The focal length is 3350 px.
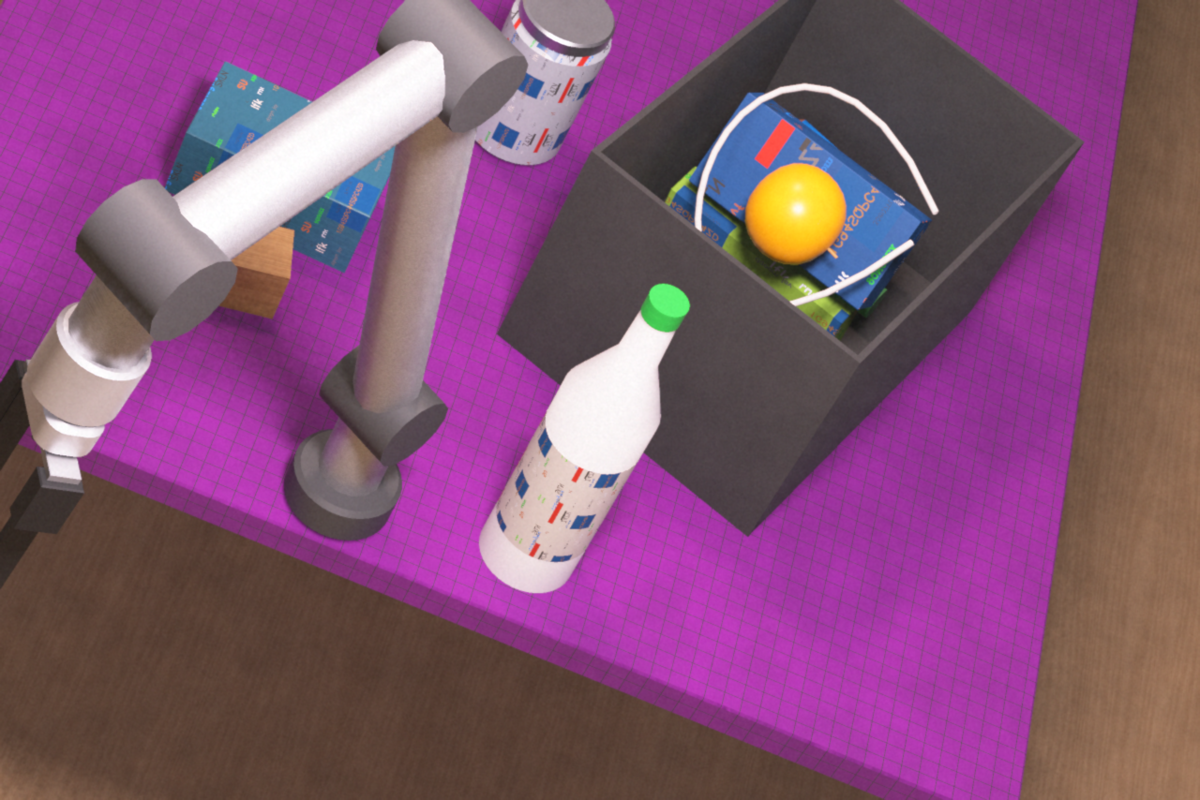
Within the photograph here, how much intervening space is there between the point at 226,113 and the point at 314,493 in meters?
0.348

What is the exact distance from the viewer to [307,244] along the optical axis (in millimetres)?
2653

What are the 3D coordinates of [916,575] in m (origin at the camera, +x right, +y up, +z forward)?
(0.253, -0.141, 2.679)

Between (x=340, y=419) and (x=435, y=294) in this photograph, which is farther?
(x=340, y=419)

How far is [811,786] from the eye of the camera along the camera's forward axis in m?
3.625

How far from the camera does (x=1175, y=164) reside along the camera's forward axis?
4540 millimetres

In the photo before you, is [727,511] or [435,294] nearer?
[435,294]

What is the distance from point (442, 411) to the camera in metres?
2.428

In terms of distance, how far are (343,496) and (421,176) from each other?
0.406 m

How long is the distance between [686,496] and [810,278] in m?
0.215

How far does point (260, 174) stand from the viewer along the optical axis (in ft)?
6.409

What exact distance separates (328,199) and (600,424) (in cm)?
35.7

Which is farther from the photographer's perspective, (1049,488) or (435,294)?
(1049,488)

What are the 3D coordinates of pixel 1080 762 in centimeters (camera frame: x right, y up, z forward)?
(54.4, -41.1, 378.6)

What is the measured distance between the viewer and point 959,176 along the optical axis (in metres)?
2.828

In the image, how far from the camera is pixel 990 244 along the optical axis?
8.789 ft

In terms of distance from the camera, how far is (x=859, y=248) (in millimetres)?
2665
